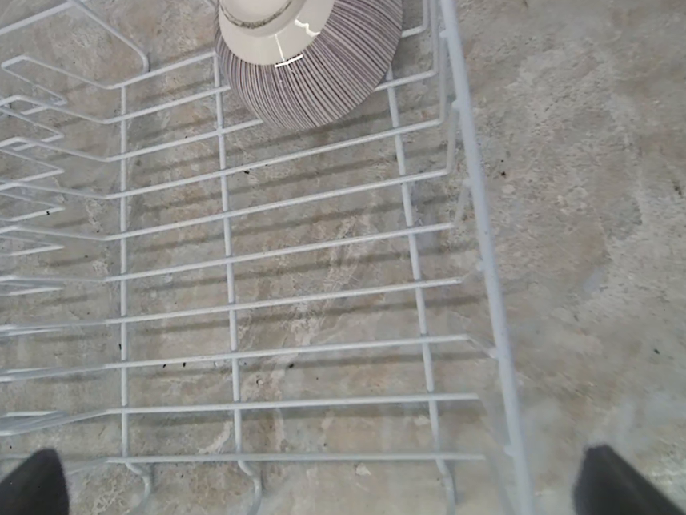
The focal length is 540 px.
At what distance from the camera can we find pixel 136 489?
0.366 metres

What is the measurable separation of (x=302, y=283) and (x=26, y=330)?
22.4cm

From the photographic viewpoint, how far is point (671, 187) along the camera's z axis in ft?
0.848

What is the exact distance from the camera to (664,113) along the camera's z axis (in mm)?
259

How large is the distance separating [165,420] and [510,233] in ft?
0.791

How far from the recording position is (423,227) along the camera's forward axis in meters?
0.302

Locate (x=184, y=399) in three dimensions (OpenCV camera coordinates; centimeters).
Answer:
(-10.2, 8.2, 35.6)

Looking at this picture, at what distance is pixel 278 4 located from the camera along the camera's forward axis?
9.70 inches

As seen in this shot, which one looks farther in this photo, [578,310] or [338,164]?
[338,164]

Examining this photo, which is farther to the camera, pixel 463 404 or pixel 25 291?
pixel 25 291

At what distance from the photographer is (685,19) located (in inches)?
10.08

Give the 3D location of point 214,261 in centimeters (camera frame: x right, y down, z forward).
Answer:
(-8.0, 0.0, 33.4)

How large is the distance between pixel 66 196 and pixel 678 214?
0.400 m

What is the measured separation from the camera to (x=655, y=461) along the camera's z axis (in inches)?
10.23

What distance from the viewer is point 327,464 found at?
0.318 meters

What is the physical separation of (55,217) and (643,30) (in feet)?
1.343

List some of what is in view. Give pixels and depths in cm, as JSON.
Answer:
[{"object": "purple-striped bowl", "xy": [310, 32], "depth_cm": 25.5}]

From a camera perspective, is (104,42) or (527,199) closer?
(527,199)
